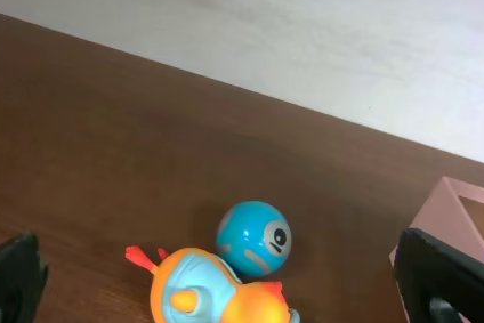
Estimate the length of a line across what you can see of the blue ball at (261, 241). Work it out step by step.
Actual size ≈ 5.4 cm
Endpoints: (221, 221), (286, 254)
Apparent size = √((286 - 221)² + (254 - 221)²) = 73 px
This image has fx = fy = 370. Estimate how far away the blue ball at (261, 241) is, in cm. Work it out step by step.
Distance = focal length × actual size / apparent size = 370 × 5.4 / 73 = 27.4 cm
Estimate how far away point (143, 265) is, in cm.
28.1
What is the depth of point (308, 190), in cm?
42.2
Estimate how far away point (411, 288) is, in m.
0.09
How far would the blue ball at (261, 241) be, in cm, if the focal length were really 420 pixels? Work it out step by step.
Distance = focal length × actual size / apparent size = 420 × 5.4 / 73 = 31.1 cm
